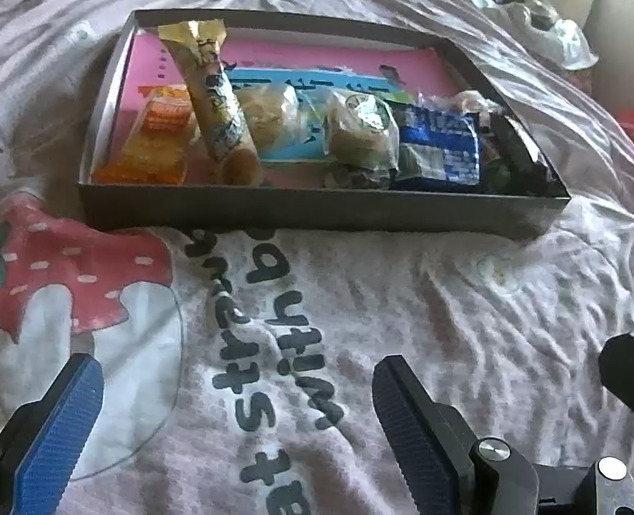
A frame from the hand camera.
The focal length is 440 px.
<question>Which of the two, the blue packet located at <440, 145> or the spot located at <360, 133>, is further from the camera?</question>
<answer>The blue packet</answer>
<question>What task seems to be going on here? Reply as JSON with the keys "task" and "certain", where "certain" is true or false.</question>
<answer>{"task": "picking up or placing wrapped snacks in a shallow box", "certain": false}</answer>
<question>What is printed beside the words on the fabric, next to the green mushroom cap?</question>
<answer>The large mushroom cap printed on the fabric is red with pale marks, not green, and the words are beside it.</answer>
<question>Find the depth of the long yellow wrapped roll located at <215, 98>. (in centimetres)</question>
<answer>21 centimetres</answer>
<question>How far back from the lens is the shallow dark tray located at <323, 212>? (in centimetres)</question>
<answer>22 centimetres</answer>
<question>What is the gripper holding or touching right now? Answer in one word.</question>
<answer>Nothing</answer>
